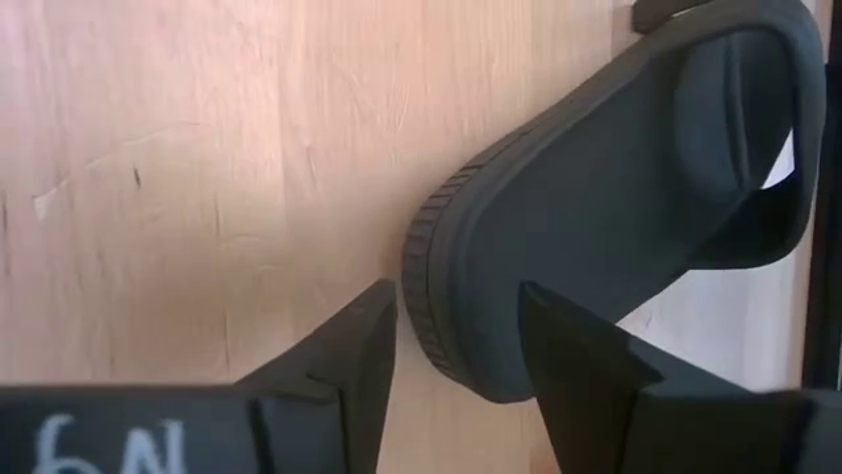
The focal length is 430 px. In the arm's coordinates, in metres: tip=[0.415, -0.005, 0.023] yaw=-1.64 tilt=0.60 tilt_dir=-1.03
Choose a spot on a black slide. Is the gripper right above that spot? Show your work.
Black slide: at (612, 199)
Spot straight below the gripper: (453, 305)
Offset right in the picture ~ 0.068 m
Offset up in the picture ~ 0.031 m
Picture right, in the arm's axes = (cos(yaw), sin(yaw)) = (cos(-1.64), sin(-1.64)) = (-0.069, -0.998)
Picture up, in the arm's axes = (-sin(yaw), cos(yaw)) = (0.998, -0.069)
Move = offset right * picture right + offset up * picture up = 0.068 * (-0.069, -0.998) + 0.031 * (0.998, -0.069) = (0.026, -0.070) m
New position = tip + move = (0.415, -0.005) + (0.026, -0.070) = (0.441, -0.075) m
Distance to move = sqrt(0.026**2 + (-0.070)**2) = 0.075 m
Lined up (within 0.02 m)? 0.075 >= 0.02, so no
